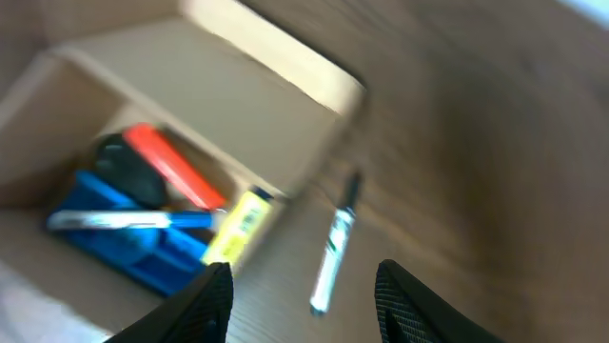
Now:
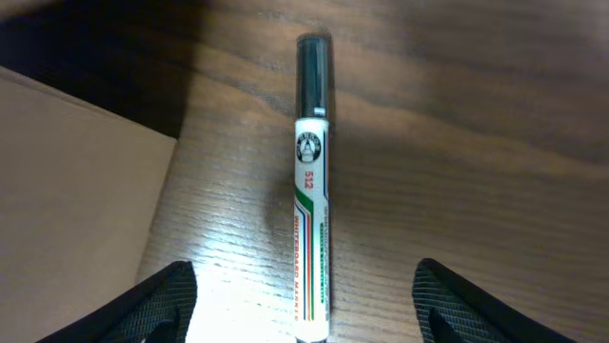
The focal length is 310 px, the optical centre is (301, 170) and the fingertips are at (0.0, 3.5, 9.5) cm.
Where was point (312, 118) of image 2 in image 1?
[345, 211]
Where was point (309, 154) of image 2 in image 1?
[340, 226]
